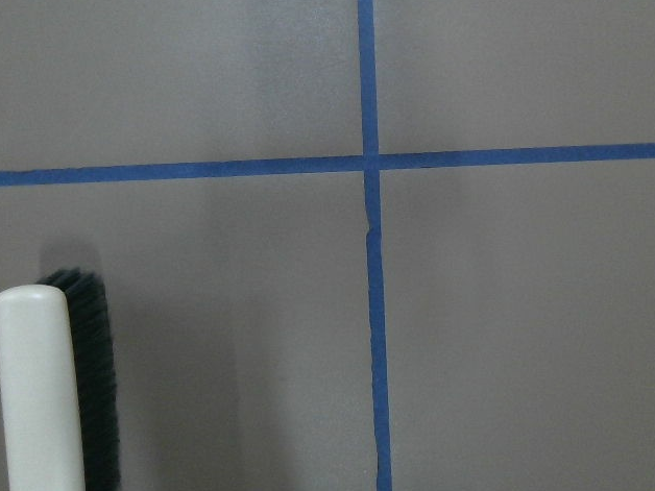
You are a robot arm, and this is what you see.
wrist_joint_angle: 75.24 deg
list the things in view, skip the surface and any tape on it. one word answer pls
Brush

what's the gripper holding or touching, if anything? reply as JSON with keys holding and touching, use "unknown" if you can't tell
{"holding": "unknown", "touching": "unknown"}

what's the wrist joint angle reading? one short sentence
The wrist joint angle reads 75.24 deg.

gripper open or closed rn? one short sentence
Can't tell, the gripper's fingers aren't visible in this photo.

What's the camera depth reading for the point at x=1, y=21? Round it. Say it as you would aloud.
thirty-one centimetres

